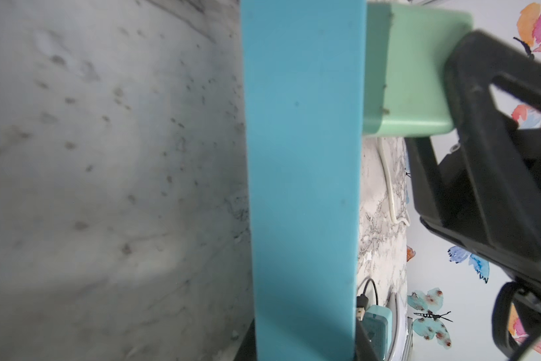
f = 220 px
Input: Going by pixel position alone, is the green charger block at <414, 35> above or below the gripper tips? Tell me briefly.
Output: The green charger block at <414, 35> appears above the gripper tips in the camera image.
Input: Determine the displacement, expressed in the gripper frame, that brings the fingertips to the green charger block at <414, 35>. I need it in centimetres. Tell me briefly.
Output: Approximately 3.5 centimetres to the right, 9.9 centimetres up and 2.1 centimetres forward.
